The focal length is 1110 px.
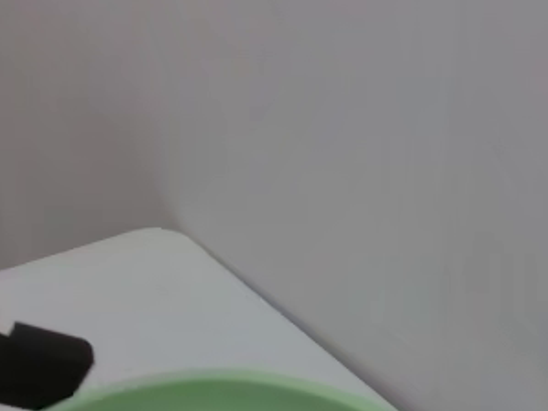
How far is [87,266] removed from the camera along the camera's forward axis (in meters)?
0.725

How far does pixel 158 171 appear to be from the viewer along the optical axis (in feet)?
2.400

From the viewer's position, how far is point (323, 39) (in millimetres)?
537

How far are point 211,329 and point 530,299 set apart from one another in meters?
0.243

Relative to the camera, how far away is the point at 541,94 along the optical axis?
428 millimetres

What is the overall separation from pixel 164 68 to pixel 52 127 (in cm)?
19.9

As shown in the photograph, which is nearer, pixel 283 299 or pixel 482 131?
pixel 482 131

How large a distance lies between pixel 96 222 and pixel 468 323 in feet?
1.323

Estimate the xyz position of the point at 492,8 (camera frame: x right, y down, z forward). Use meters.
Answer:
(0.086, -0.077, 0.437)

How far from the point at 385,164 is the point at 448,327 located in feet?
0.275

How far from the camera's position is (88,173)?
0.824m

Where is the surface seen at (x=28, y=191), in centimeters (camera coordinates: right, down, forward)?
(-20.1, -1.0, 94.4)

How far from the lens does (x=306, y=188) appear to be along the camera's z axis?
0.590 metres

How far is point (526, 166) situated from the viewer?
446 mm

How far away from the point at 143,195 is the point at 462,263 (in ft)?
1.036

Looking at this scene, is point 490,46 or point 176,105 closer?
point 490,46

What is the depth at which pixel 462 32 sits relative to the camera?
1.492 feet

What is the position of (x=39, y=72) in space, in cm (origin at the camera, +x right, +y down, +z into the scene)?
(-16.8, -9.5, 83.7)

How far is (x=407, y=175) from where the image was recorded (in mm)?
514

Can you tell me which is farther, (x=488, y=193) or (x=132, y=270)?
(x=132, y=270)

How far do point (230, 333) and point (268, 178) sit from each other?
9.9 cm
